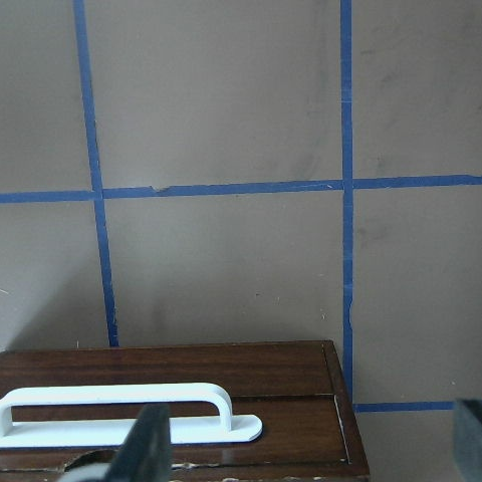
How far apart are the jaw tips and the white bar handle @ column 153, row 392?
202 mm
